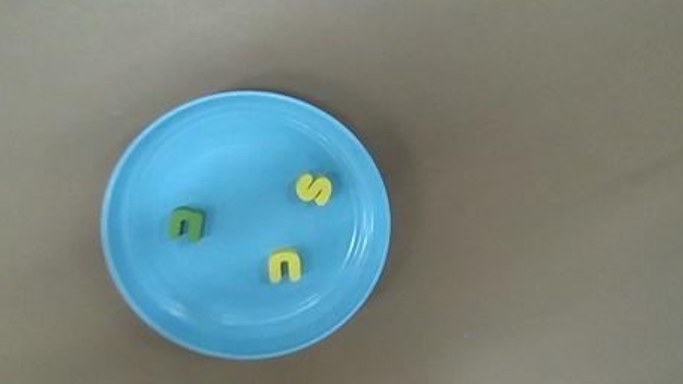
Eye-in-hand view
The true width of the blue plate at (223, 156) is 0.199 metres.
